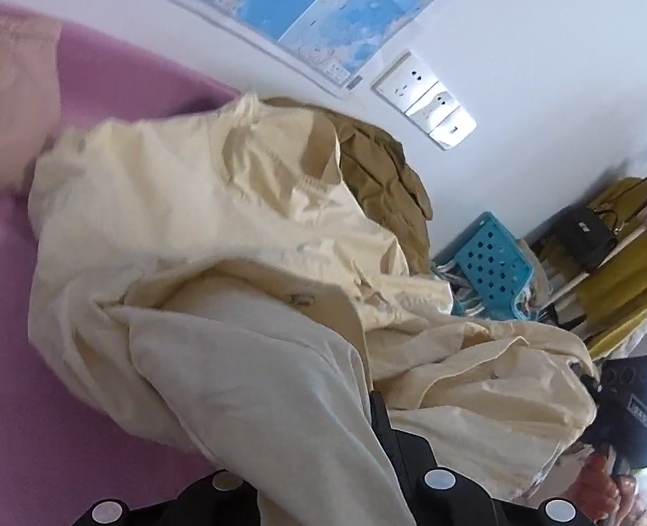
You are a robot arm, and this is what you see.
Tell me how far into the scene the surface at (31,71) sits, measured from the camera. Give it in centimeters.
It's 25.7 centimeters away.

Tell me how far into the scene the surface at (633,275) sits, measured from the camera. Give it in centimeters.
It's 92.1 centimeters away.

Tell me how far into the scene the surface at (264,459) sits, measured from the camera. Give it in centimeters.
It's 7.9 centimeters away.

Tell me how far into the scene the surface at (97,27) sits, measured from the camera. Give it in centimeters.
It's 35.4 centimeters away.

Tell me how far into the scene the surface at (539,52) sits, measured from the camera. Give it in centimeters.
It's 60.1 centimeters away.

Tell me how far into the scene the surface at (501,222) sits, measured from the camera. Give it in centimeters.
It's 106.0 centimeters away.

